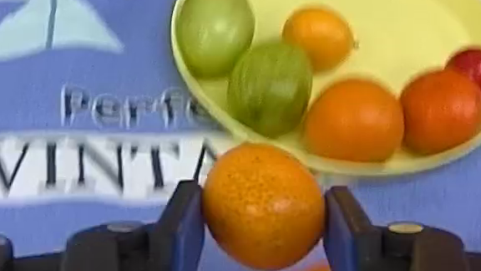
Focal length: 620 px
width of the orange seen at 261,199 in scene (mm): 31
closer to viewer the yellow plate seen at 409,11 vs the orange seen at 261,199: orange
